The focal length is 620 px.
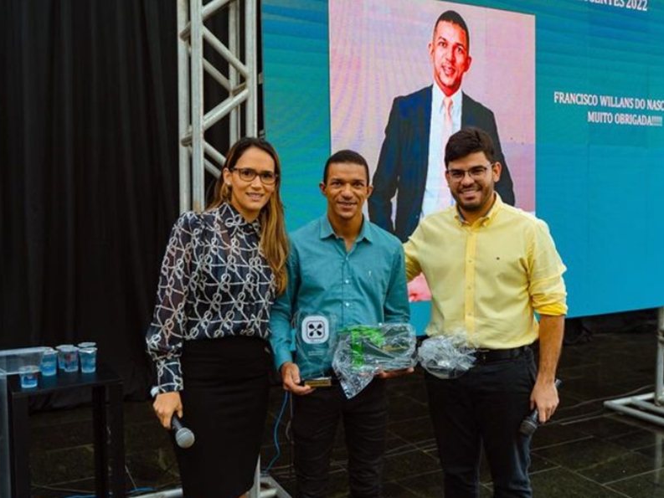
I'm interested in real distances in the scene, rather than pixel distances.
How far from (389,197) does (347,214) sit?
59.8 inches

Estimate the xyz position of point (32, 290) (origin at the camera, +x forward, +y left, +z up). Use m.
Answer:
(4.14, 1.98, -0.28)

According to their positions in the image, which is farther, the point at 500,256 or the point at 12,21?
the point at 12,21

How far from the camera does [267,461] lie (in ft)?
11.6

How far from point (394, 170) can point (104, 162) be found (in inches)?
84.4

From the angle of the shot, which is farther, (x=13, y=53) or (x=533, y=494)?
(x=13, y=53)

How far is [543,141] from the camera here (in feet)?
12.4

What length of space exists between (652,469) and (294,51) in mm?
2892

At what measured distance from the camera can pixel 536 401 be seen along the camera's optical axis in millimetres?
1987

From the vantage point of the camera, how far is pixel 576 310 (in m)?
3.92

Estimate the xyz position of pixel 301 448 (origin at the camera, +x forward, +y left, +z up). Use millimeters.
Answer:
(1958, 94, -624)

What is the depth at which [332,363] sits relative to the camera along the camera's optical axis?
1932 mm

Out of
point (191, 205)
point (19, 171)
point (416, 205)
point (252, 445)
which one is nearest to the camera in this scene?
point (252, 445)

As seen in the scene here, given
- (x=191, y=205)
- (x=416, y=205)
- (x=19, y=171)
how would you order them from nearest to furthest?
(x=191, y=205)
(x=416, y=205)
(x=19, y=171)

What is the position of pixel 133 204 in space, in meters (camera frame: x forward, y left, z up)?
(4.37, 1.39, 0.31)

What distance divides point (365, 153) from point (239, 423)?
69.7 inches

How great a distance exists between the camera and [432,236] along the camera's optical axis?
214 centimetres

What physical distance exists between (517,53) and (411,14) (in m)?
0.75

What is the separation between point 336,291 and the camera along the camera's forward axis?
6.38ft

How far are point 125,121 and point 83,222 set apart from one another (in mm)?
749

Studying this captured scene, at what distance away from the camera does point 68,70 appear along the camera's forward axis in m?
4.09

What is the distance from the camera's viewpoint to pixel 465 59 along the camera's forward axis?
11.6ft

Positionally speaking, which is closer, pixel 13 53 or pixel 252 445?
pixel 252 445
